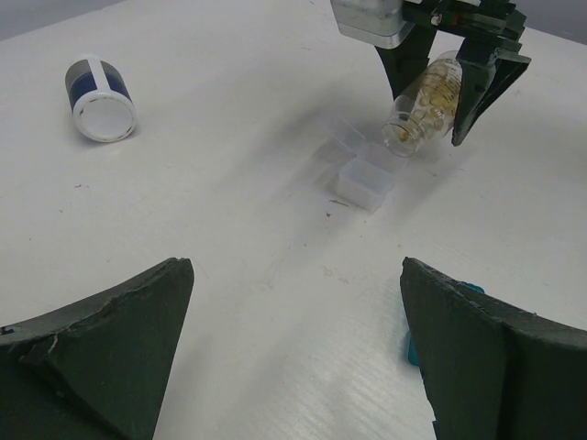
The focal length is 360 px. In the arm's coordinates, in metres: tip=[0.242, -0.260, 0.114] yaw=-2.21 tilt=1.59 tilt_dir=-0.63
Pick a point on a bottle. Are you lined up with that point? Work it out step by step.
Bottle: pixel (423, 114)
Where the gripper would land, going straight down: (287, 353)
Error right in the image ≈ 0.102 m
Error up in the image ≈ 0.170 m
Image right, in the arm's axes = (cos(yaw), sin(yaw)) = (cos(-2.21), sin(-2.21)) = (-0.597, -0.803)
Image up, in the arm's axes = (-sin(yaw), cos(yaw)) = (0.803, -0.597)
Move = error right × image right + error up × image up = 0.102 × (-0.597, -0.803) + 0.170 × (0.803, -0.597) = (0.076, -0.183) m
Target = tip + move = (0.242, -0.260) + (0.076, -0.183) = (0.318, -0.443) m
Length of the move = √(0.076² + (-0.183)²) = 0.198 m
Lined up (within 0.02 m)? 0.198 ≥ 0.02, so no
